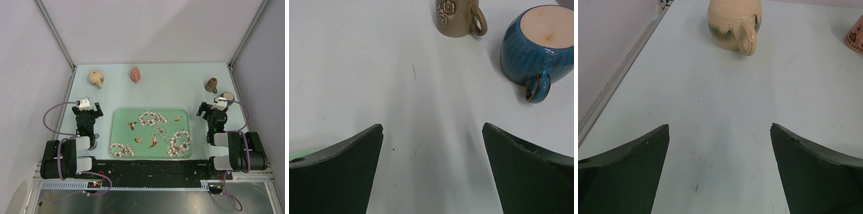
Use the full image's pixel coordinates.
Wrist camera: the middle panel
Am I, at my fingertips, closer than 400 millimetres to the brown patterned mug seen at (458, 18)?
yes

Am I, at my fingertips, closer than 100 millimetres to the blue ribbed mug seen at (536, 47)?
no

